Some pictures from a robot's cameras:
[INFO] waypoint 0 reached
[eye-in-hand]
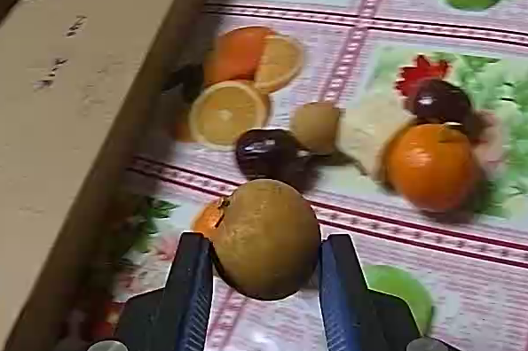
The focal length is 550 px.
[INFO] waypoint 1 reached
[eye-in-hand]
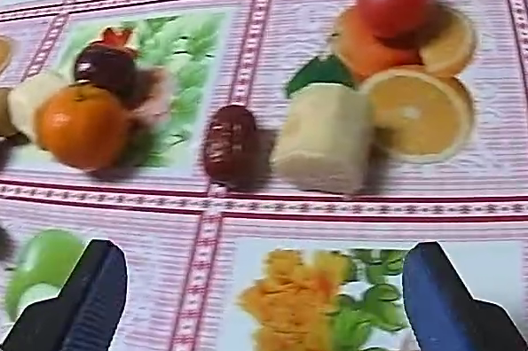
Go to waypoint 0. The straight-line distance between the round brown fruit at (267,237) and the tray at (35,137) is 238 mm.
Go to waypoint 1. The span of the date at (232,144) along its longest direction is 31 mm.
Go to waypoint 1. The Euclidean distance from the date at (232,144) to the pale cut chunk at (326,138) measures 36 mm.
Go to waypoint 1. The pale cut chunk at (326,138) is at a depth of 179 mm.
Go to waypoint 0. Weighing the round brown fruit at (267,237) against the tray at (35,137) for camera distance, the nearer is the round brown fruit.
